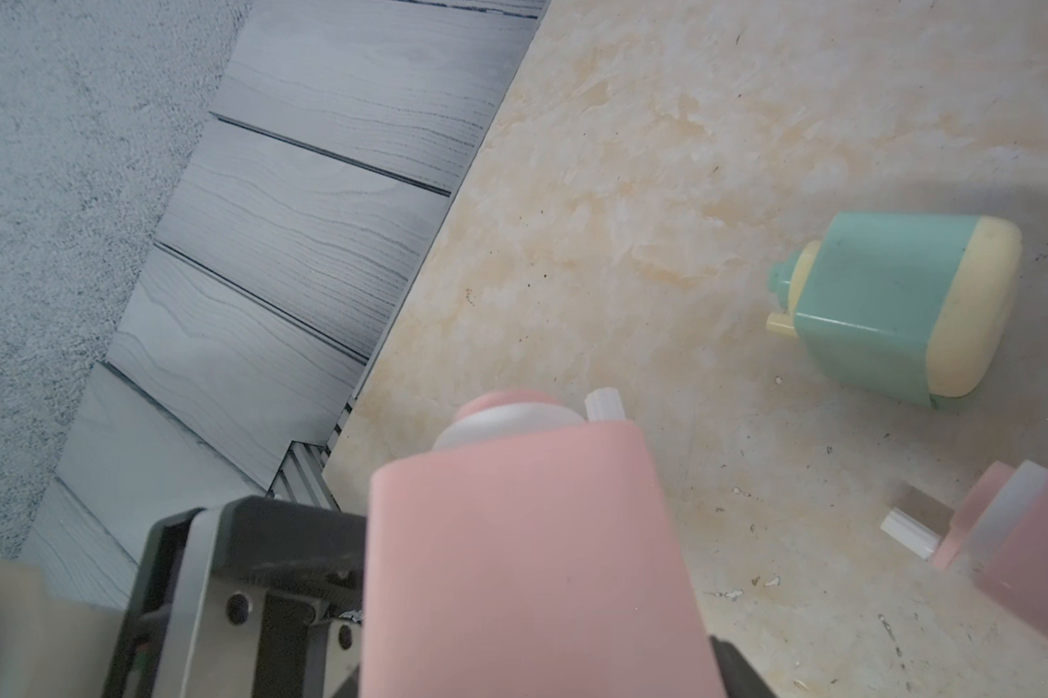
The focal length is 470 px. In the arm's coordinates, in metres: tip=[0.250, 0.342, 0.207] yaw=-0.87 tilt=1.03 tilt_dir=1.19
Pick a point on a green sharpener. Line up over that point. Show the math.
Green sharpener: at (901, 307)
Spot straight below the gripper: (559, 654)
Error right in the picture ≈ 0.072 m
Error up in the picture ≈ 0.104 m
Picture right, in the arm's axes = (cos(yaw), sin(yaw)) = (cos(-0.87), sin(-0.87)) = (0.645, -0.764)
Picture up, in the arm's axes = (-sin(yaw), cos(yaw)) = (0.764, 0.645)
Move = error right × picture right + error up × picture up = 0.072 × (0.645, -0.764) + 0.104 × (0.764, 0.645) = (0.126, 0.012) m
New position = tip + move = (0.250, 0.342) + (0.126, 0.012) = (0.376, 0.354) m
Distance to move = √(0.126² + 0.012²) = 0.127 m
Lined up to begin with (within 0.02 m)? 0.127 ≥ 0.02, so no
